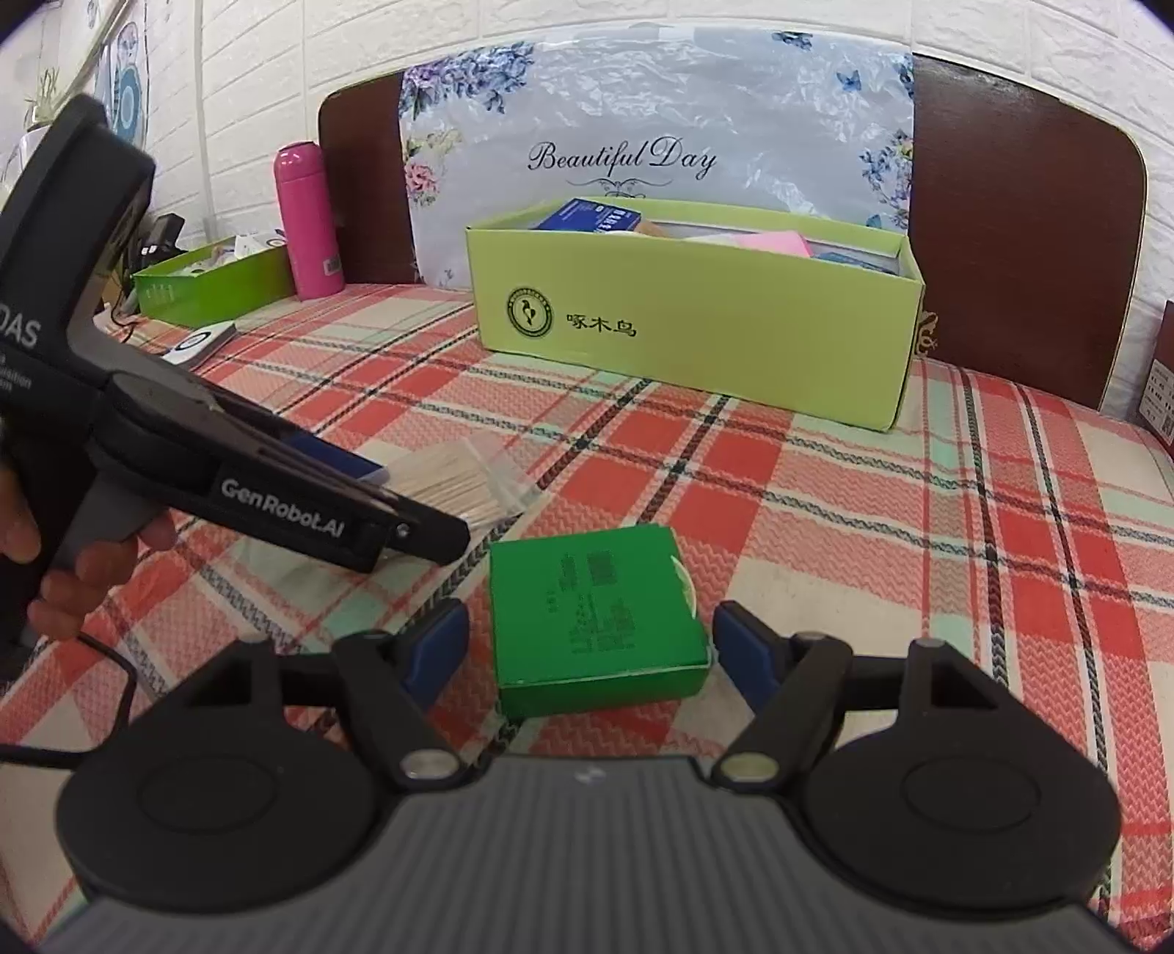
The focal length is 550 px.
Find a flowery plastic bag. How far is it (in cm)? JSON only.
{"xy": [660, 125], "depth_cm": 37.2}
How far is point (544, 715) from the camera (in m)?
0.139
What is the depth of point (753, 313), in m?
0.269
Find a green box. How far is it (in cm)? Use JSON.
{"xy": [598, 616], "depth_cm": 14.3}
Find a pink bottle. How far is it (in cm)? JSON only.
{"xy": [307, 220], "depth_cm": 52.5}
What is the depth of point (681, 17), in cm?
33.0
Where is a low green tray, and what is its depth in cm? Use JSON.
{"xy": [212, 286], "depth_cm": 49.1}
